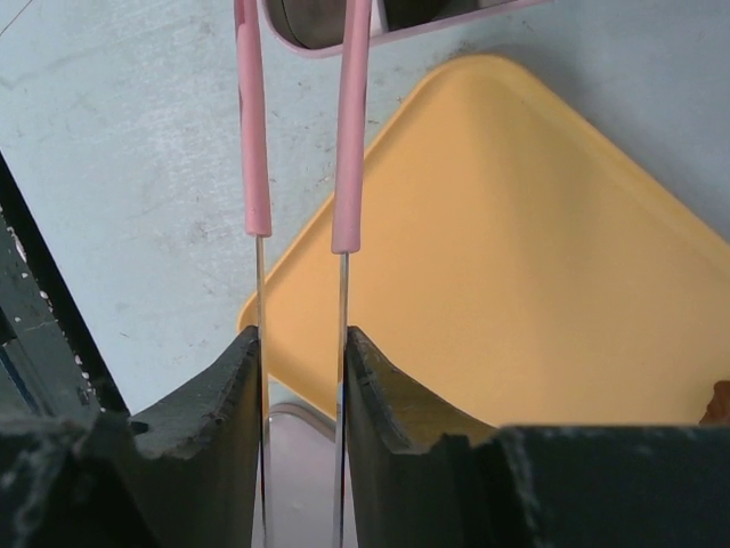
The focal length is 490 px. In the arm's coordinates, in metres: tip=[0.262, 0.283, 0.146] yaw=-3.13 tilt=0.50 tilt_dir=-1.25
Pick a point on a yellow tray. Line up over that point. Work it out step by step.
Yellow tray: at (553, 296)
Where the gripper would land: (344, 208)
Gap right in the picture ≈ 0.118 m
Gap up in the picture ≈ -0.047 m
Picture right, in the arm's axes = (cos(yaw), sin(yaw)) = (cos(-3.13), sin(-3.13)) = (-1.000, -0.012)
Picture up, in the arm's axes = (-sin(yaw), cos(yaw)) = (0.012, -1.000)
Move = gap right · picture right + gap up · picture up = 0.118 · (-1.000, -0.012) + (-0.047) · (0.012, -1.000) = (-0.119, 0.046) m
Target = tip + move = (0.262, 0.283) + (-0.119, 0.046) = (0.143, 0.329) m
Distance to move = √((-0.119)² + 0.046²) = 0.128 m
Lined up before moving (within 0.02 m)? 0.128 ≥ 0.02, so no
